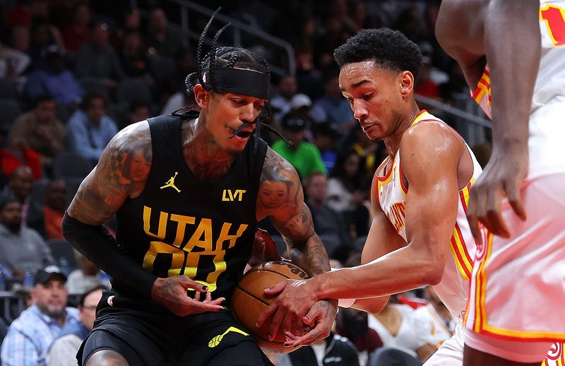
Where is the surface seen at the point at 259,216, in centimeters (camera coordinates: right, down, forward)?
(-11, 16, 401)

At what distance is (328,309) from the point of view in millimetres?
3576

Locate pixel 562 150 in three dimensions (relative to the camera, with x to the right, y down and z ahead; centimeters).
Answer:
(72, -8, 211)

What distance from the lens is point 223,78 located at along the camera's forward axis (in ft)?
12.1

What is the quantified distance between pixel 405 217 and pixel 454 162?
0.32 meters

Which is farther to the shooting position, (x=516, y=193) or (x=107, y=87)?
(x=107, y=87)

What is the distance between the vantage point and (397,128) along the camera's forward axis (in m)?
3.70

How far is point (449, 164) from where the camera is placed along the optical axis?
10.7ft

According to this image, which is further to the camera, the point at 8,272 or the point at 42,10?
the point at 42,10

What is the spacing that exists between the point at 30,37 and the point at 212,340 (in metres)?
9.55

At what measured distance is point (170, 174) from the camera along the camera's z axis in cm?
378

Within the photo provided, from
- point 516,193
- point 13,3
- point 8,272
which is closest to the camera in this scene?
point 516,193

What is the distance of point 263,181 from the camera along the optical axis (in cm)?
390

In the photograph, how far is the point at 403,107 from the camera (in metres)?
3.65

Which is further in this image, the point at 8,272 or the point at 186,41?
the point at 186,41

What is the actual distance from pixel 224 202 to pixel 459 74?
10.8m

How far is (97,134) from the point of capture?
10766mm

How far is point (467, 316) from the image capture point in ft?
7.37

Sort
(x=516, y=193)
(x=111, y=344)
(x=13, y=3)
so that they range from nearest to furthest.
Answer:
1. (x=516, y=193)
2. (x=111, y=344)
3. (x=13, y=3)

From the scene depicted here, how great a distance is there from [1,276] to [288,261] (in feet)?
15.3

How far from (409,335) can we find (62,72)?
6.72 metres

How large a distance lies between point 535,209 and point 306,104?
33.3 feet

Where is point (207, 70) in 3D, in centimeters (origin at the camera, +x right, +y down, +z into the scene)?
(-34, -52, 376)
